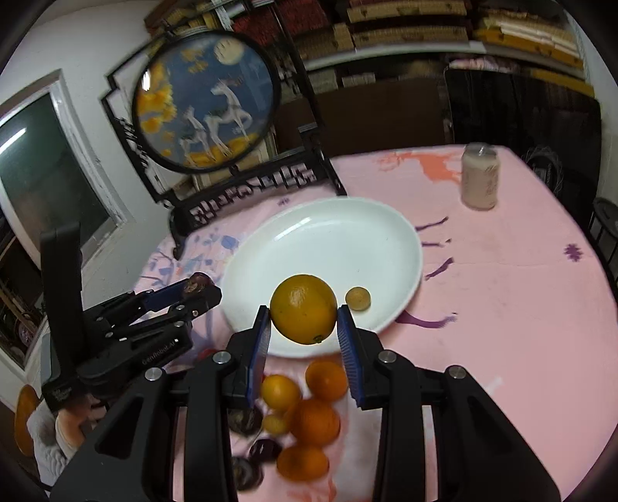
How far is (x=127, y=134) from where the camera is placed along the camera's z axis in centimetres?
35.3

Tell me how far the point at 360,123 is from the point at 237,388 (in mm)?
1148

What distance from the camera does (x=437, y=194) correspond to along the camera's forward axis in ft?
1.165

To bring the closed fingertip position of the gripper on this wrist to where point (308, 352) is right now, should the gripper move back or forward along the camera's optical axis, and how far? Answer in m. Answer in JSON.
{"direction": "forward", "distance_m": 0.068}

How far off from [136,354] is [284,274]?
23.5cm

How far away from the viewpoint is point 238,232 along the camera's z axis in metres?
0.454

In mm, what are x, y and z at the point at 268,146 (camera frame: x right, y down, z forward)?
(-194, -545, 1132)

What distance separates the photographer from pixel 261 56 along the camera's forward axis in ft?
1.053

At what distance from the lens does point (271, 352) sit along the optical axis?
0.207 meters

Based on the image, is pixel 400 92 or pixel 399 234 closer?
pixel 399 234

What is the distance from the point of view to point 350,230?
0.343 metres

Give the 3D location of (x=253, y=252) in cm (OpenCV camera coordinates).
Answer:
(-8.0, 0.0, 35.9)

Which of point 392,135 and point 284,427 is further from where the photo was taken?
point 392,135

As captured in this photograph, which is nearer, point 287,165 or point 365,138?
point 287,165

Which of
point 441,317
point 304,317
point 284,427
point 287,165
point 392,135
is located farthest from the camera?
point 392,135

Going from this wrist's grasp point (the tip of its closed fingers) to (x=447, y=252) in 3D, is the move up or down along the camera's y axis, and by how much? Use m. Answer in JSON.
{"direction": "up", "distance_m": 0.036}

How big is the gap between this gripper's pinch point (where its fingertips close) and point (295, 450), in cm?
11.8

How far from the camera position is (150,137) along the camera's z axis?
1.201 ft

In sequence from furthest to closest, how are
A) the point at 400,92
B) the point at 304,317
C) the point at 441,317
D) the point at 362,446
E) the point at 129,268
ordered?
the point at 129,268
the point at 400,92
the point at 441,317
the point at 362,446
the point at 304,317

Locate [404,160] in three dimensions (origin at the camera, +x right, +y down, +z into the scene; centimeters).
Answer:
(21.9, -20.3, 47.0)

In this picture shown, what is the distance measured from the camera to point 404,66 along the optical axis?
77.1 cm

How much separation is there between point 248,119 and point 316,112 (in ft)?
0.432

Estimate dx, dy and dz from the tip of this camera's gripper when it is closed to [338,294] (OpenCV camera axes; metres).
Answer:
(0.037, 0.012, 0.144)

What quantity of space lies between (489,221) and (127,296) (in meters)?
0.460

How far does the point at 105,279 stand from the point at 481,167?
4.872 feet

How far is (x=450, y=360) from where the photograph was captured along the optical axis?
0.174 meters

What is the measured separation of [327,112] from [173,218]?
2.878ft
